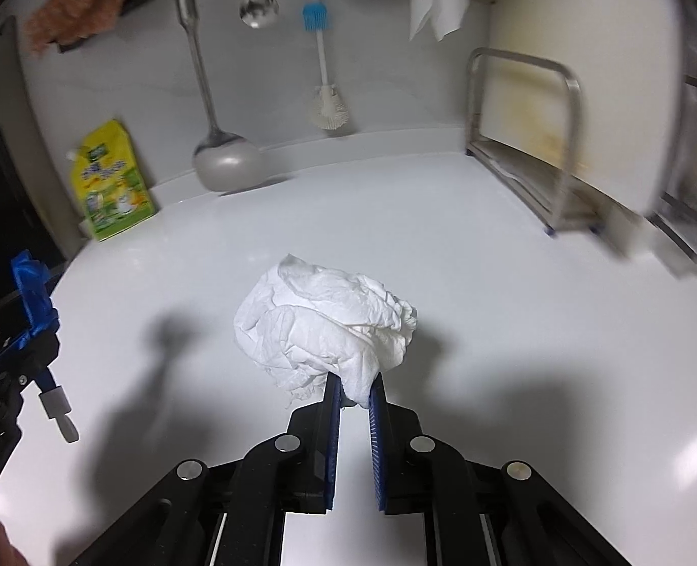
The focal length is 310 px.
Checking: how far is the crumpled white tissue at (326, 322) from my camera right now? 11.3 cm
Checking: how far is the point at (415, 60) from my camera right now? 33.3 cm
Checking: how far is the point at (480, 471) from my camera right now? 6.4 cm
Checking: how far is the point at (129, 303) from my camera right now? 26.8 cm
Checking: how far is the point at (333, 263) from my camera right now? 26.4 cm
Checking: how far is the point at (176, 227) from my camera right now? 36.5 cm
